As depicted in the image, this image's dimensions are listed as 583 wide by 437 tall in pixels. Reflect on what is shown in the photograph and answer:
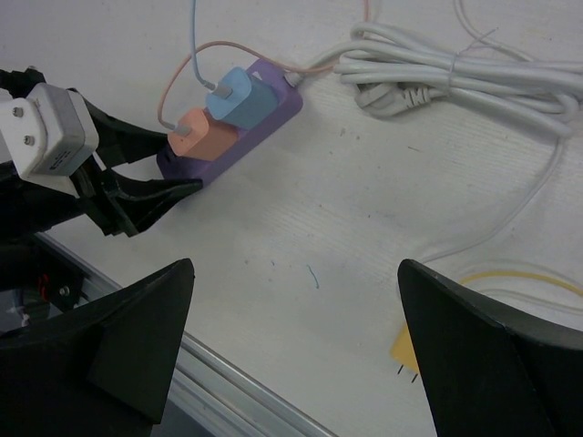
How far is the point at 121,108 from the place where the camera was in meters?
0.431

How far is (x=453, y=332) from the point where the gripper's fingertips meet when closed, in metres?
0.069

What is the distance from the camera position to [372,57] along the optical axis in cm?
29.8

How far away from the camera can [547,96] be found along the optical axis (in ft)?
0.810

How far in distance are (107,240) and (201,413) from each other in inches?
9.66

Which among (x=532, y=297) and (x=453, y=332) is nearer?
(x=453, y=332)

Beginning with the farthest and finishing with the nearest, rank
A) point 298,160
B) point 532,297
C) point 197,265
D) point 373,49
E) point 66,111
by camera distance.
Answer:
point 197,265 → point 298,160 → point 373,49 → point 532,297 → point 66,111

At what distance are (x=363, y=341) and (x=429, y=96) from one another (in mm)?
214

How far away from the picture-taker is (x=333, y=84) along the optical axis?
1.030 feet

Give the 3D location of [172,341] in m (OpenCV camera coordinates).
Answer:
(-0.044, 0.041, 0.124)

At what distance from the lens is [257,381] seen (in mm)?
377

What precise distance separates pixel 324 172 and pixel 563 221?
185 mm

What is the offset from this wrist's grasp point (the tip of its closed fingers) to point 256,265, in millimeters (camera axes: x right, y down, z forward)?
(-42, 24, 216)

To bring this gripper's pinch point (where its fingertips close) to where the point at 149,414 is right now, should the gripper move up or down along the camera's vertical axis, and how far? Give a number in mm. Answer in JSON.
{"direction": "down", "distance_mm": 39}

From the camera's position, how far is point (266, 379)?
37.3 centimetres

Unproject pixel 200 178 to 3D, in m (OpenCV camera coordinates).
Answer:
(-0.098, -0.045, 0.359)

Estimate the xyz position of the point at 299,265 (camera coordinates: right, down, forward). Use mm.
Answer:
(0, 39, 344)

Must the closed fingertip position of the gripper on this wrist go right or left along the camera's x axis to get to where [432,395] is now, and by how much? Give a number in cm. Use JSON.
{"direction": "right", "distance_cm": 4.4}

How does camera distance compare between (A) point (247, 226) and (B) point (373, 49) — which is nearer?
(B) point (373, 49)

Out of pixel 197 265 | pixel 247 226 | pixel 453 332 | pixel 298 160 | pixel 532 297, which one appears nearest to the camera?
pixel 453 332

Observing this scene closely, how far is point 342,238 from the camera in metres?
0.323

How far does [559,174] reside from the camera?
24.9 centimetres

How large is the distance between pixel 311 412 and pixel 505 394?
0.319m

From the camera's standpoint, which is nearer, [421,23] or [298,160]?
[421,23]

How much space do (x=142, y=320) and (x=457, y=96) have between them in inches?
10.35

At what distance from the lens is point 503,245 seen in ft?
0.879
